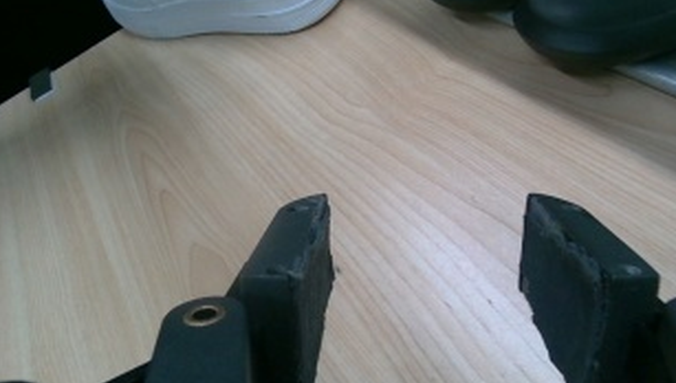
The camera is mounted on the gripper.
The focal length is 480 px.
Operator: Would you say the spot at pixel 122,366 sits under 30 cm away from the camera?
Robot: yes
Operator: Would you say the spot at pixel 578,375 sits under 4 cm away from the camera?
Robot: no
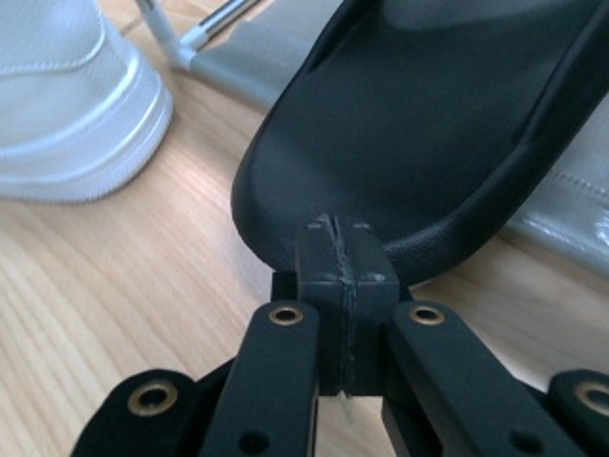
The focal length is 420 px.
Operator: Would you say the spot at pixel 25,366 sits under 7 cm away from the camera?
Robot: no
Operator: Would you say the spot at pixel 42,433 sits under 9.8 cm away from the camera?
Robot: no
